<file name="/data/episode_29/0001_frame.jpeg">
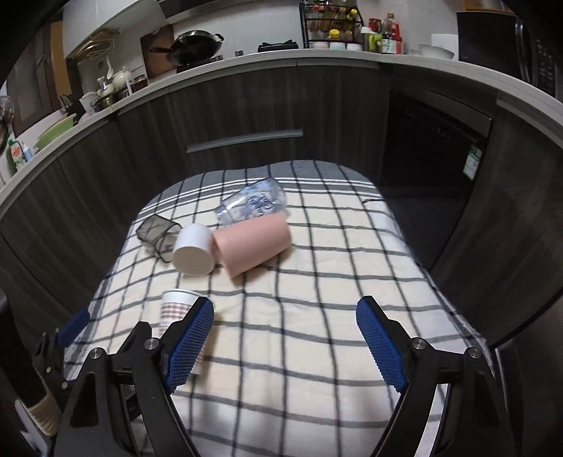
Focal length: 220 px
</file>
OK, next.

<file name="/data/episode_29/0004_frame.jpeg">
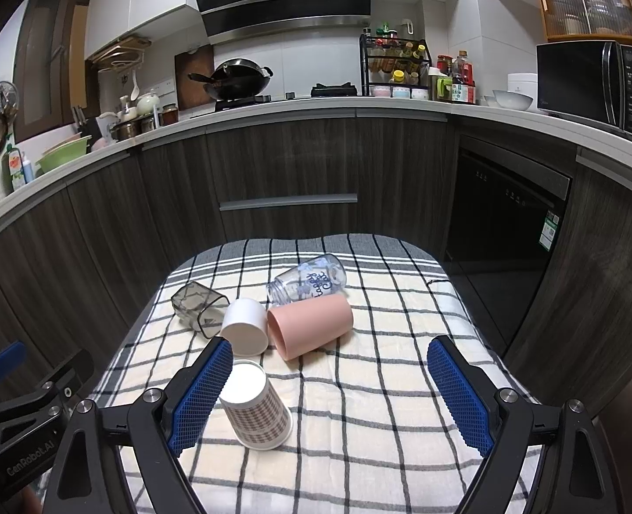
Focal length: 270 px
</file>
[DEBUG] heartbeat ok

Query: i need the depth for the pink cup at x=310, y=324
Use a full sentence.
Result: The distance between the lens and the pink cup at x=310, y=324 is 13.4 inches.
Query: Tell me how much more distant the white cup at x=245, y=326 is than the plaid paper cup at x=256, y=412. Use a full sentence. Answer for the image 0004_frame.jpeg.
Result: Measured from the camera, the white cup at x=245, y=326 sits behind the plaid paper cup at x=256, y=412 by 4.9 inches.
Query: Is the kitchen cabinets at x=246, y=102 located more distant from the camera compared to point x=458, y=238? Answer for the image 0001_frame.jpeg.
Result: Yes.
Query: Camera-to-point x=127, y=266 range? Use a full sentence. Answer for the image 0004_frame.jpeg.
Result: The z-distance from the camera to point x=127, y=266 is 38.4 inches.
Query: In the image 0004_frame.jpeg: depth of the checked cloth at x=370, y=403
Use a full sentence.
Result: The checked cloth at x=370, y=403 sits 11.3 inches from the camera.
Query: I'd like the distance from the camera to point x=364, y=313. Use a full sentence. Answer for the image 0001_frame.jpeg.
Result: The depth of point x=364, y=313 is 4.1 inches.
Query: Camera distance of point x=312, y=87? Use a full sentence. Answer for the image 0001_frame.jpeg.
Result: Looking through the camera, point x=312, y=87 is about 29.9 inches away.
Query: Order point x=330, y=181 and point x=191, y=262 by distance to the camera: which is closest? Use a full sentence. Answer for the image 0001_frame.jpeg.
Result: Measured from the camera, the closer of point x=330, y=181 and point x=191, y=262 is point x=191, y=262.
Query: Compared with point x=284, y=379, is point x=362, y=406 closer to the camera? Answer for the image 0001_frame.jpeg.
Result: Yes.
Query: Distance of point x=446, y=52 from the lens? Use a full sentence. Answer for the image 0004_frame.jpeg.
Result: Measured from the camera, point x=446, y=52 is 40.5 inches away.
